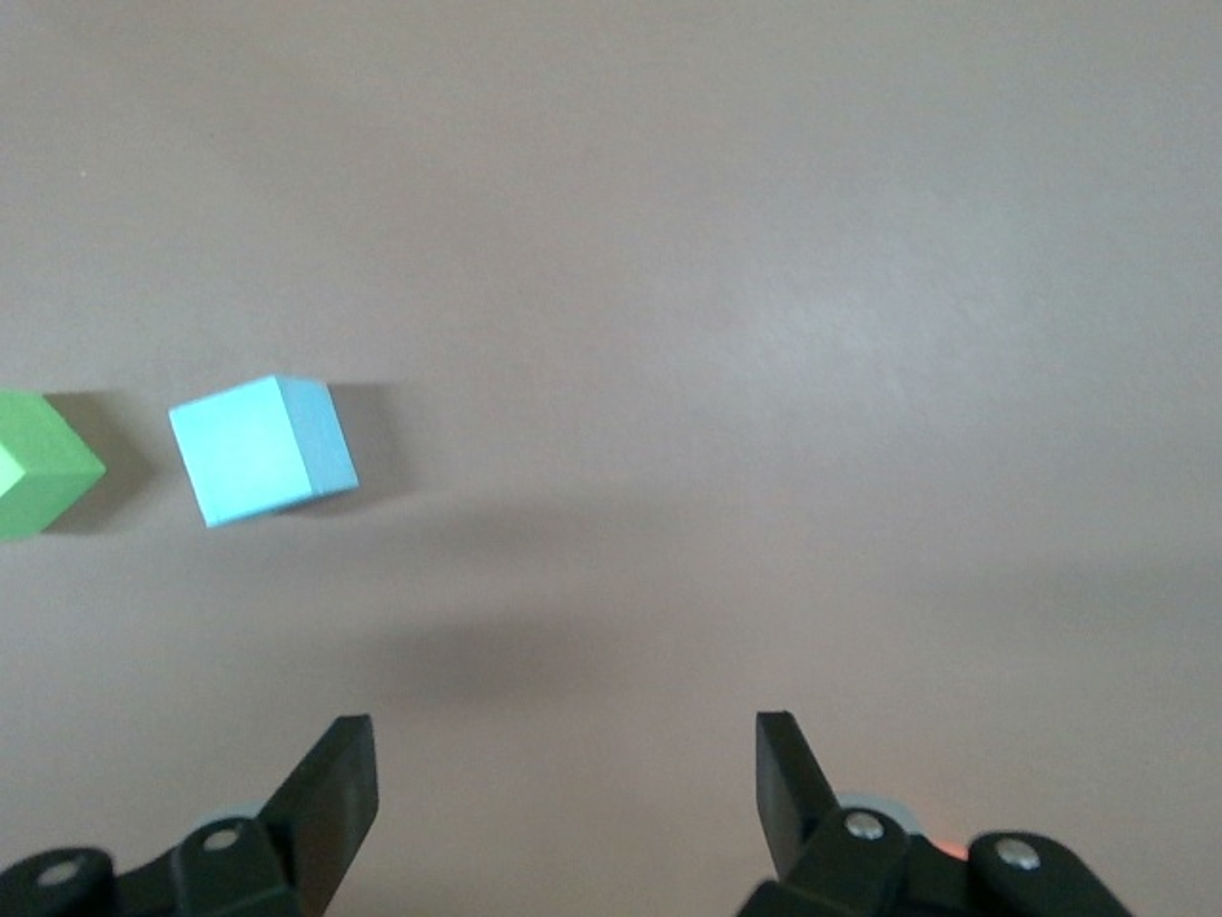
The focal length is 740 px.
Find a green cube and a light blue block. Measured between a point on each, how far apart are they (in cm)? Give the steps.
Green cube: at (48, 469), depth ≈ 38.5 cm
Light blue block: at (260, 444), depth ≈ 35.8 cm
Difference across the image ≈ 12.6 cm
Depth difference = 38.5 − 35.8 = 2.7 cm
Distance = √(difference across the image² + depth difference²) = √(12.6² + 2.7²) = 12.9 cm
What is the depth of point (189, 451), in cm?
36.0
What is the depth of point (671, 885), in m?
0.416
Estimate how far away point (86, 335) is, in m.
0.420
